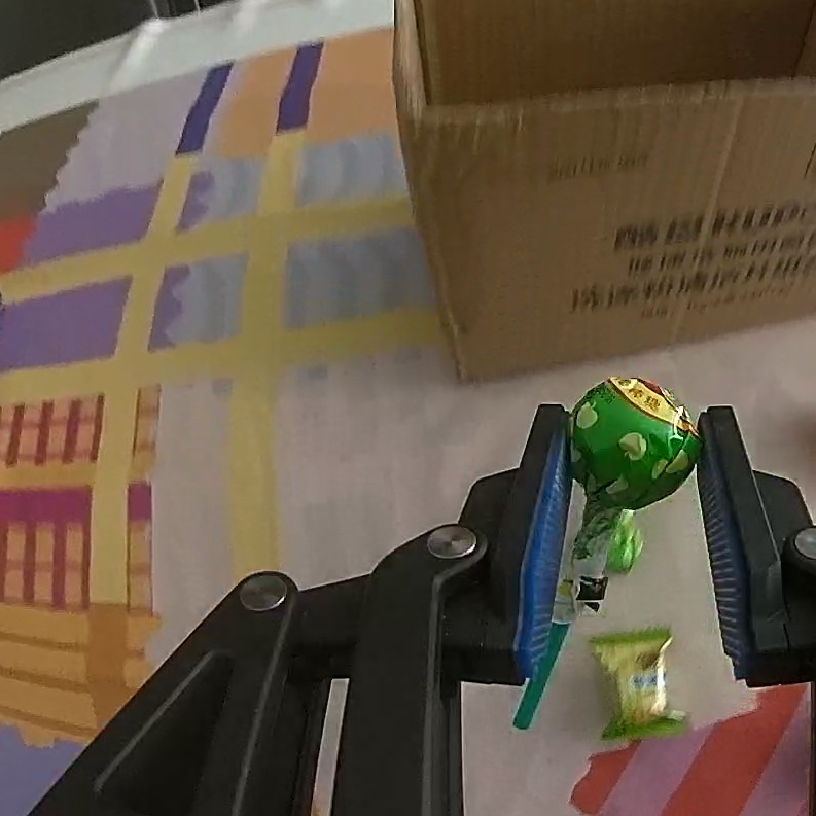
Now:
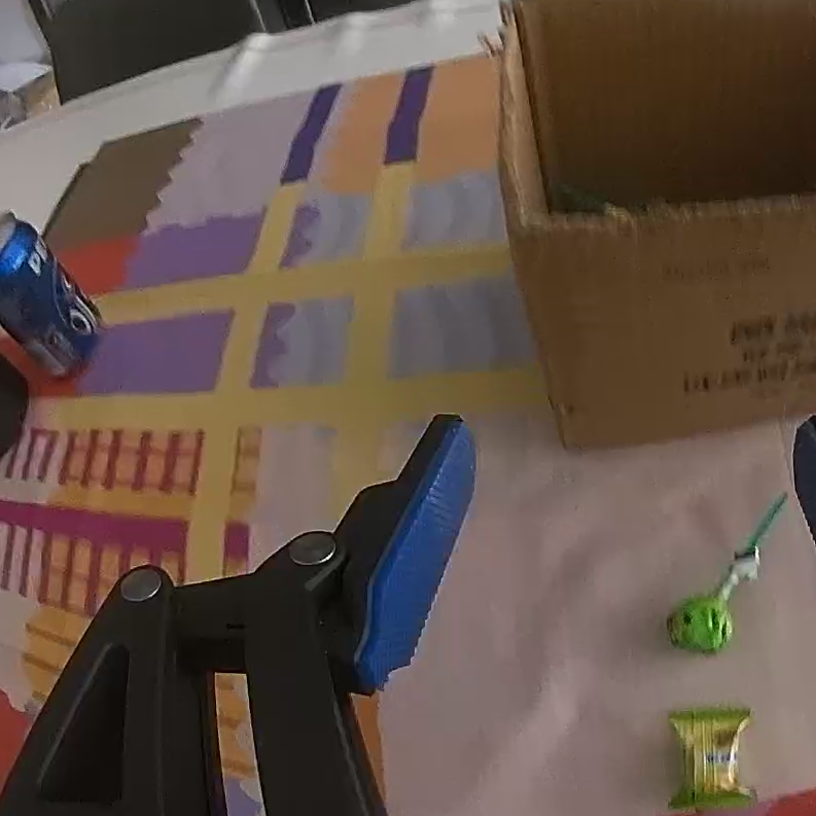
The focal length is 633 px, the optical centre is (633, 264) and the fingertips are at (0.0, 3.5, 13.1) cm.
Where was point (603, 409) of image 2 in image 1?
[495, 327]
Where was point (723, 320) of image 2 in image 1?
[608, 225]
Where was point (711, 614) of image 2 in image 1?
[619, 531]
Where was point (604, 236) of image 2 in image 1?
[490, 128]
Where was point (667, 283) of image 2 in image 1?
[552, 182]
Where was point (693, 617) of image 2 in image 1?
[600, 537]
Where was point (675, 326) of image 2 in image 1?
[561, 231]
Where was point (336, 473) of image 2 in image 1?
[233, 423]
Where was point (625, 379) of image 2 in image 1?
[514, 291]
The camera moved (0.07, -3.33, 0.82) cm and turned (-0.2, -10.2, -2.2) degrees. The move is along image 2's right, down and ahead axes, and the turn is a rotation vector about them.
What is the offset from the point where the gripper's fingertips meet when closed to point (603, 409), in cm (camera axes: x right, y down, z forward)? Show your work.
Same point in image 1: (495, 327)
Lens distortion: small
With the camera's turn undone = (495, 327) rotated by (0.2, 10.2, 2.2) degrees = (608, 320)
Parallax in y = 320 − 409 = -89 px
Pixels from centre = 320 − 264 = 56 px
Depth = (focal length × move down − pixels from centre × move ahead) ÷ parallax = (633 × (-3.33) − 56 × 0.82) ÷ (-89) = (-2107.89 − 45.92) ÷ (-89) = -2153.81 ÷ (-89) = 24.2 cm
Right of the camera = (x − centre x) × depth ÷ focal length = (603 − 633) × 24.2 ÷ 633 = -1.1 cm
Down from the camera = (y − centre y) × depth ÷ focal length = (409 − 264) × 24.2 ÷ 633 = 5.5 cm
Offset = (right, down, depth) − fingertips = (-1.1, 5.5, 24.2) − (0.0, 3.5, 13.1) = (-1.1, 2.0, 11.1) cm
Between the fingers? no
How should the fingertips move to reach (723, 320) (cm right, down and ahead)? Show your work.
Same point in image 1: (608, 225)
Lens distortion: small
With the camera's turn undone = (608, 225) rotated by (0.2, 10.2, 2.2) degrees = (723, 224)
Parallax in y = 224 − 320 = -96 px
Pixels from centre = 224 − 264 = -40 px
Depth = (focal length × move down − pixels from centre × move ahead) ÷ parallax = (633 × (-3.33) − (-40) × 0.82) ÷ (-96) = (-2107.89 − (-32.8)) ÷ (-96) = -2075.09 ÷ (-96) = 21.6 cm
Right of the camera = (x − centre x) × depth ÷ focal length = (723 − 633) × 21.6 ÷ 633 = 3.1 cm
Down from the camera = (y − centre y) × depth ÷ focal length = (320 − 264) × 21.6 ÷ 633 = 1.9 cm
Offset = (right, down, depth) − fingertips = (3.1, 1.9, 21.6) − (0.0, 3.5, 13.1) = (3.1, -1.6, 8.5) cm
Between the fingers? no
